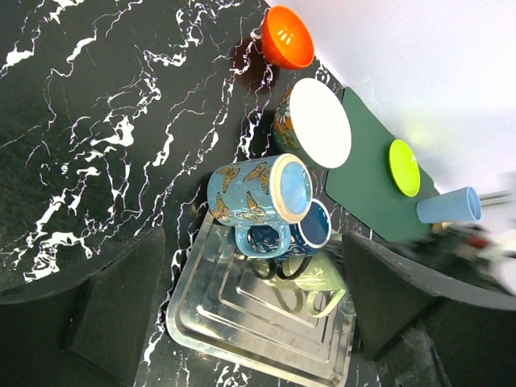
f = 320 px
[request] How wide is the mug at (266, 191), so I know how far to open the claw? Measure in mm. Format: JSON
[reply] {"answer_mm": 127}
